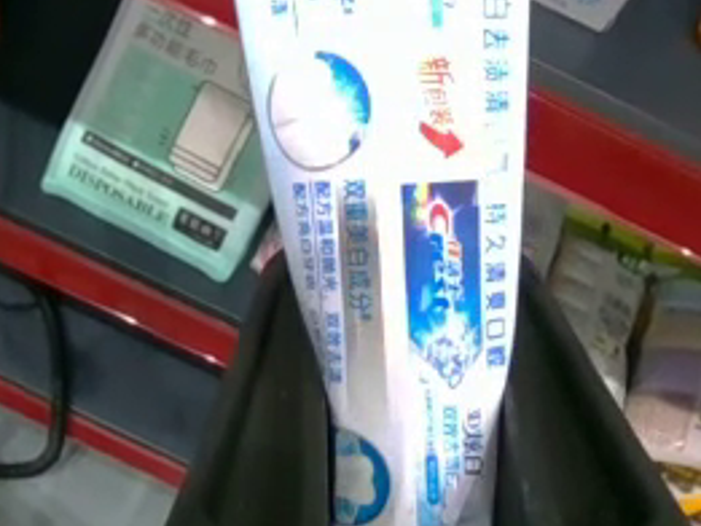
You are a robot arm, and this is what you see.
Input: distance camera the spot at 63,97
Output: Approx. 78.9 cm
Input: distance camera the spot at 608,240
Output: Approx. 84.2 cm
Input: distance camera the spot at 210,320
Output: Approx. 74.4 cm
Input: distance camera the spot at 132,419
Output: Approx. 108.6 cm
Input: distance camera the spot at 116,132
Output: Approx. 72.3 cm
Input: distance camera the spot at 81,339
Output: Approx. 111.0 cm
